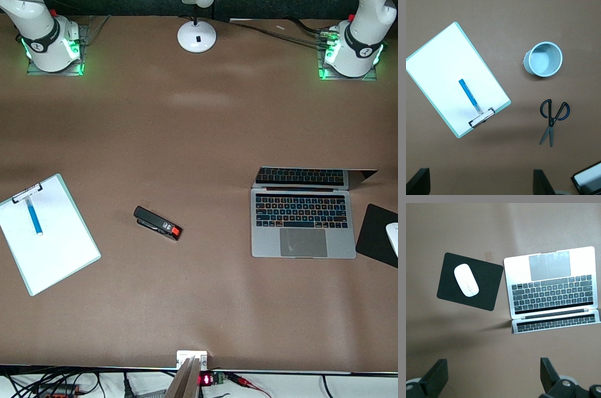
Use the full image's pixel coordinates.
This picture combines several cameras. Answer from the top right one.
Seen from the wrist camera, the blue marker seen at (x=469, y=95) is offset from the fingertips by 6.5 cm left.
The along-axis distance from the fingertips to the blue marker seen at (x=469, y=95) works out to 41.0 cm.
